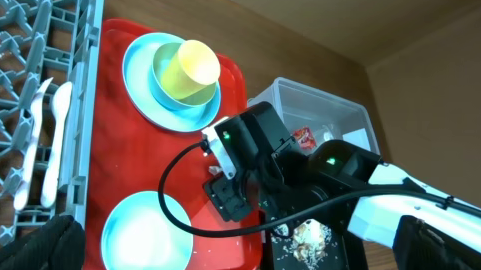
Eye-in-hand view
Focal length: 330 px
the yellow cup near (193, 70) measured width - 0.064 metres.
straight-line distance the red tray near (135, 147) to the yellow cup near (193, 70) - 0.142 metres.
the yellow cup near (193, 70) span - 0.096 metres.
